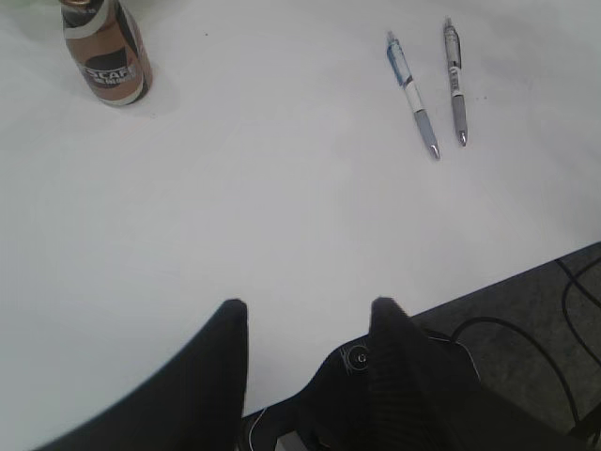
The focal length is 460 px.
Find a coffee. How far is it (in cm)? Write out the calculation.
Location: (106, 55)
Edge pixels: (73, 59), (141, 37)
Span in the image = √((141 − 73)² + (59 − 37)²) = 71 px
Real span ≈ 5.4 cm
Distance = focal length × real span / span in the image = 460 × 5.4 / 71 = 35.0 cm
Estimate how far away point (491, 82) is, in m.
0.50
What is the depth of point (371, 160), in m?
0.46
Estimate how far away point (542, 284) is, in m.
1.35
